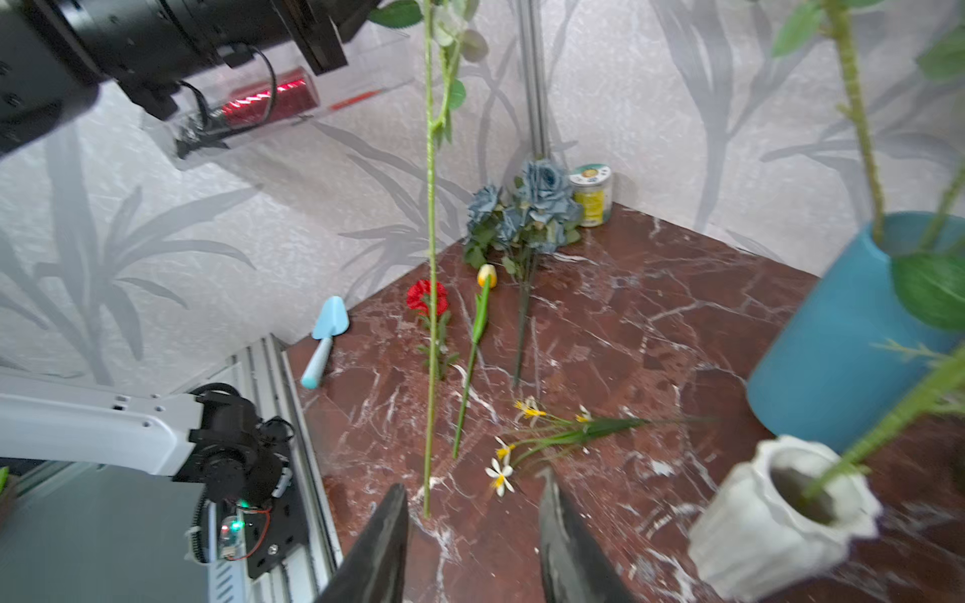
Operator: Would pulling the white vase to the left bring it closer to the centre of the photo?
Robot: yes
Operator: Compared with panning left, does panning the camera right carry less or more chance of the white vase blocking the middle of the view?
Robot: more
